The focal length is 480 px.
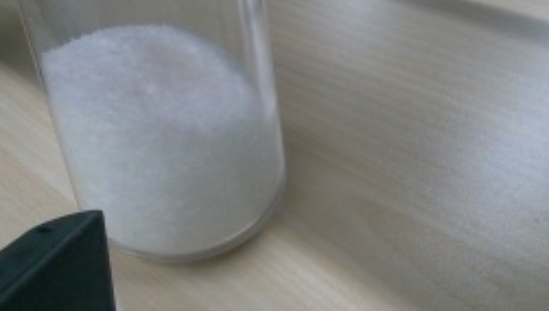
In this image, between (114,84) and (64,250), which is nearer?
(64,250)

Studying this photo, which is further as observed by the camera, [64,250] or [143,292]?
[143,292]

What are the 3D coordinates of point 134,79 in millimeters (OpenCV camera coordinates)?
(-40, -22, 141)

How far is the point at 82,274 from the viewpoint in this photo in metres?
0.08

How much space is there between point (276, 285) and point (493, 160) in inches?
4.65

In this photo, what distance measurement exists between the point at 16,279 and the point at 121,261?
11.1 cm

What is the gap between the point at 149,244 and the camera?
0.556ft

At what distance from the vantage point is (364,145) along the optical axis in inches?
8.80

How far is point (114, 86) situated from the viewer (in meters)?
0.14

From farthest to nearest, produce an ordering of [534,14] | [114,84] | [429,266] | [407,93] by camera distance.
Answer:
[534,14], [407,93], [429,266], [114,84]

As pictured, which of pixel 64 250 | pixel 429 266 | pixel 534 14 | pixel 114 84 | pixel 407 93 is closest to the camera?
pixel 64 250

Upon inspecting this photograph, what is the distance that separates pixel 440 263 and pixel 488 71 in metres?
0.15

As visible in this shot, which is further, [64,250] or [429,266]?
[429,266]

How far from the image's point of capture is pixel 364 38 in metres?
0.30

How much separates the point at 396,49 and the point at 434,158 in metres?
0.10

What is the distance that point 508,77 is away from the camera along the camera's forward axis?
0.27 metres

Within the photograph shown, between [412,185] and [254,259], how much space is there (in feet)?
0.25

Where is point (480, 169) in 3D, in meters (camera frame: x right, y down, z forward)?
(0.092, 0.006, 0.209)

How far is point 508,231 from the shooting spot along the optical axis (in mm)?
182

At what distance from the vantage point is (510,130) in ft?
0.76

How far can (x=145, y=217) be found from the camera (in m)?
0.16

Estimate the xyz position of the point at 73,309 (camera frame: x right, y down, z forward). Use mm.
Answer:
(-33, 26, 78)
